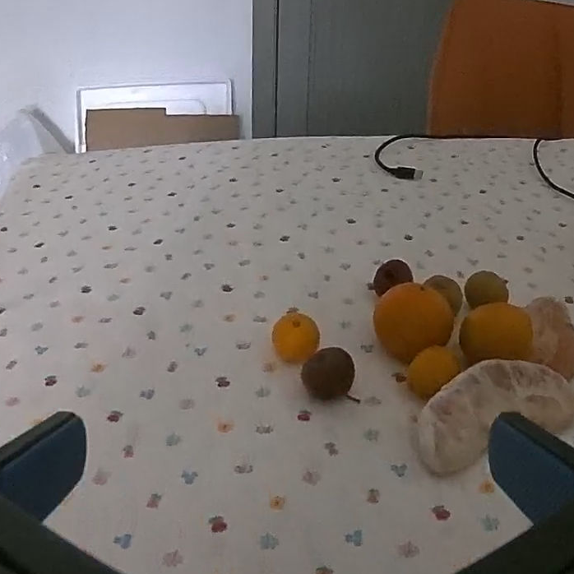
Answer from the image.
Prompt: If someone pokes the left side of the small round brown fruit @ (445,284) from the camera's perspective, does it slide closer or farther with respect to the dark brown round fruit @ (330,370)?
Response: farther

Prompt: Which would a vertical shutter slit moving right-to-left across the frame expose last, the small orange fruit @ (294,337) or the small round brown fruit @ (445,284)?
Response: the small orange fruit

